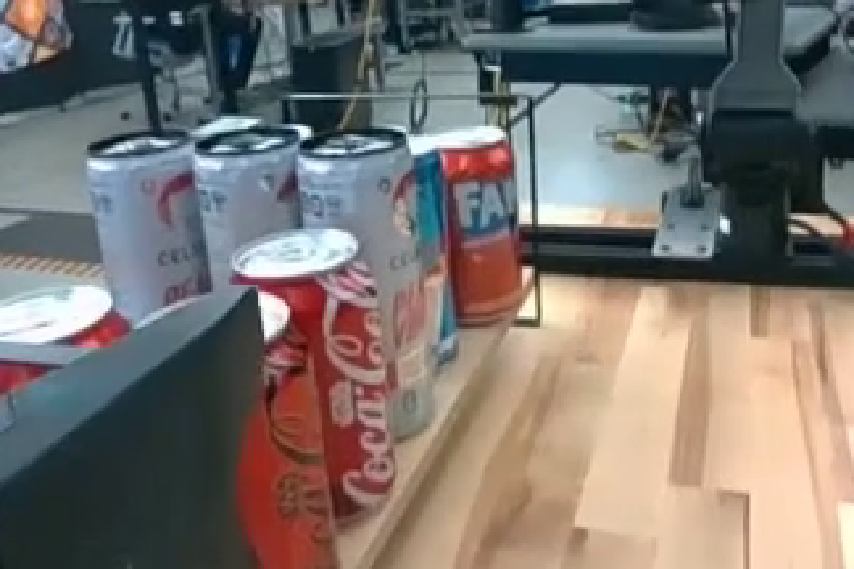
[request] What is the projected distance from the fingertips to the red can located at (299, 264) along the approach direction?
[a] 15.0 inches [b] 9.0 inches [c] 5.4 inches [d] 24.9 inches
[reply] [b]
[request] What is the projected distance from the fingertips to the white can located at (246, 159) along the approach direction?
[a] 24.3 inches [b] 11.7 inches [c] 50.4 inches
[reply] [b]
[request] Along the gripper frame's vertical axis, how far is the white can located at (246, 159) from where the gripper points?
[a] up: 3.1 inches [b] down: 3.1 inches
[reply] [b]
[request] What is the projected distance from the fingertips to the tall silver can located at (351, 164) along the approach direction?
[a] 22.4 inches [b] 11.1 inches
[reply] [b]
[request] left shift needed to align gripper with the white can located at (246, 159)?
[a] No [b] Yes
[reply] [b]
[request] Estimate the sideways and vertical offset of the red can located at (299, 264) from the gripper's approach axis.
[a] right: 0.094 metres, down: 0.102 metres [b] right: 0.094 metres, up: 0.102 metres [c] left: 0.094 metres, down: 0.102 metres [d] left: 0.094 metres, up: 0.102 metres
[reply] [c]
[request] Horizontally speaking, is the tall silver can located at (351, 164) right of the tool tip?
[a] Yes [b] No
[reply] [b]
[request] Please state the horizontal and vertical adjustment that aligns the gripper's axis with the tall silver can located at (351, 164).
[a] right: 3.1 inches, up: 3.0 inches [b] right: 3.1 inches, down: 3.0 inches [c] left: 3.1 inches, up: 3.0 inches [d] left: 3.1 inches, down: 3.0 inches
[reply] [d]
